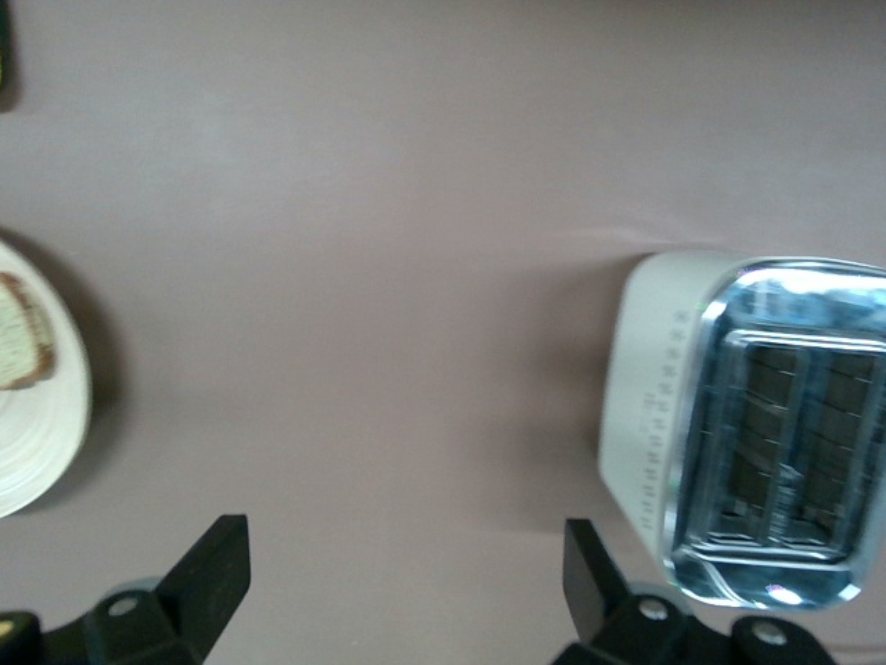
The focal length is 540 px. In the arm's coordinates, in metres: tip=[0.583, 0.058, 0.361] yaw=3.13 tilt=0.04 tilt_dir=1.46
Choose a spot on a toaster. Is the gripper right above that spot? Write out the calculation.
Toaster: pixel (756, 430)
Going straight down, the gripper lands at: (433, 337)
Gap right in the image ≈ 0.228 m
Gap up in the image ≈ -0.042 m
Image right, in the arm's axes = (cos(yaw), sin(yaw)) = (cos(3.13), sin(3.13)) = (-1.000, 0.012)
Image up, in the arm's axes = (-sin(yaw), cos(yaw)) = (-0.012, -1.000)
Move = gap right * image right + gap up * image up = 0.228 * (-1.000, 0.012) + (-0.042) * (-0.012, -1.000) = (-0.227, 0.045) m
New position = tip + move = (0.583, 0.058) + (-0.227, 0.045) = (0.356, 0.103) m
Length of the move = sqrt((-0.227)^2 + 0.045^2) = 0.231 m
Lined up (within 0.02 m)? 0.231 >= 0.02, so no
